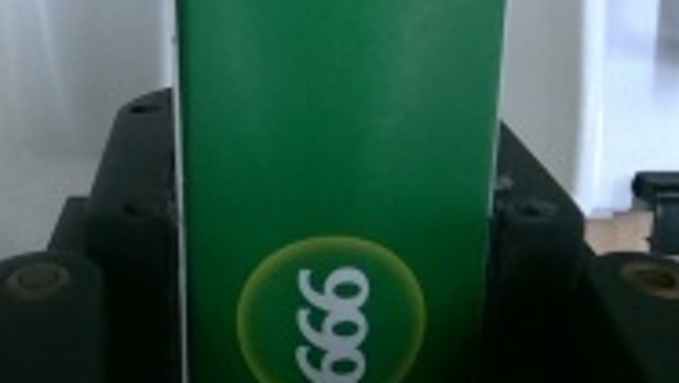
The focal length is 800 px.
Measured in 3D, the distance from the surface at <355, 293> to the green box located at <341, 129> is 16 millimeters.
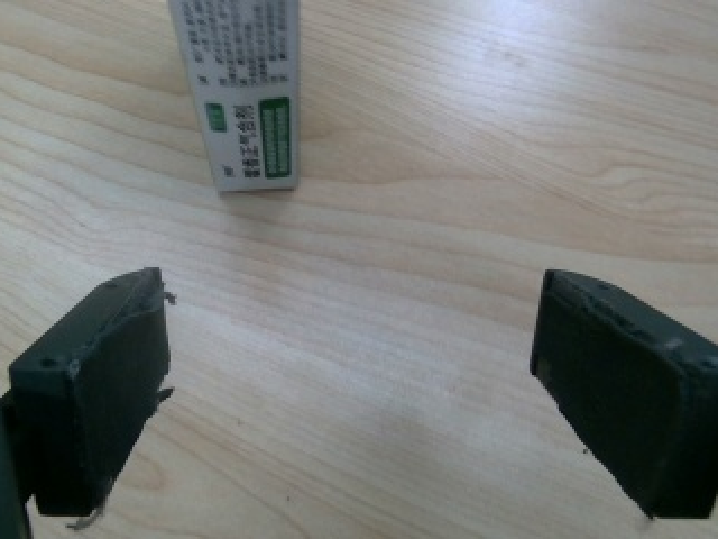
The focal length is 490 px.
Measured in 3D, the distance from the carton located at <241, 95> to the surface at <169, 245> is 56 millimeters.
